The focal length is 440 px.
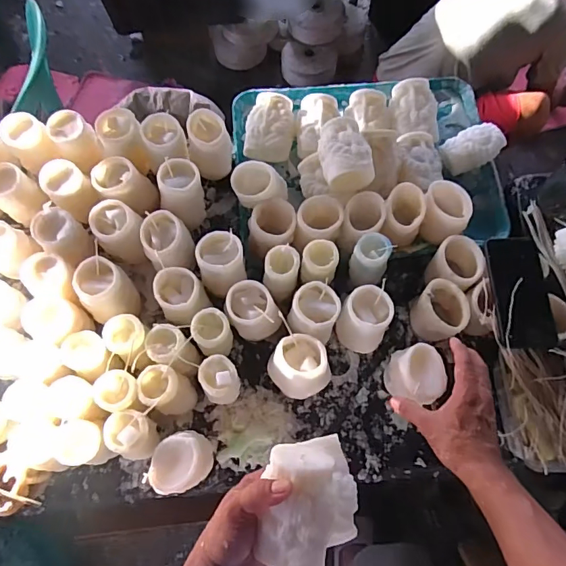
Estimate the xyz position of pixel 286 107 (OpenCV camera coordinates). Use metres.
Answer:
(0.006, -0.298, 0.752)

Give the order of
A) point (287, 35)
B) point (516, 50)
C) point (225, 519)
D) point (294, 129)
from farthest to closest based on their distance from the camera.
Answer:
point (287, 35) → point (516, 50) → point (294, 129) → point (225, 519)

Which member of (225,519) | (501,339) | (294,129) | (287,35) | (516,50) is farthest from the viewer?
(287,35)

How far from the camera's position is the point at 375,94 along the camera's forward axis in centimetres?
76.5

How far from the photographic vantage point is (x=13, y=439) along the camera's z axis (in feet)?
1.763

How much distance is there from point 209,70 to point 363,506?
65.83 inches

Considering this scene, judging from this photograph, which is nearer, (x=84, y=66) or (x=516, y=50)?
(x=516, y=50)

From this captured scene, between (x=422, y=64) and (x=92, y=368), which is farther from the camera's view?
(x=422, y=64)

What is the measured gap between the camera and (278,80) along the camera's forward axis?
1780 millimetres

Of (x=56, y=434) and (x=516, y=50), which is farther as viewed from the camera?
(x=516, y=50)

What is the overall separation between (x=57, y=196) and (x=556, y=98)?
165.5 centimetres

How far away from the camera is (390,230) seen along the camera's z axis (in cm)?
67.4

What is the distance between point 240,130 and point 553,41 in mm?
957

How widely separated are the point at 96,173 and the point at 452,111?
2.034 feet

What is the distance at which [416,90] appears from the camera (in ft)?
2.478

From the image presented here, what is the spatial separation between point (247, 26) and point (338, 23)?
0.329 meters

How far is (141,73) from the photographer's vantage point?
180.4 cm

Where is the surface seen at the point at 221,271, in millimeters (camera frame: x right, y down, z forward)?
(-85, -16, 609)

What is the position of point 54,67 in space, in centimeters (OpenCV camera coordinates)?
(-86.3, -81.5, 167.5)

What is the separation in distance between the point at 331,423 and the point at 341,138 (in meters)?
0.426

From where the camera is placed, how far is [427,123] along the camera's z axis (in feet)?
2.445

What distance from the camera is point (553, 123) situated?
159.3 cm

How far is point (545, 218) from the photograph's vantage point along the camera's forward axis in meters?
0.687
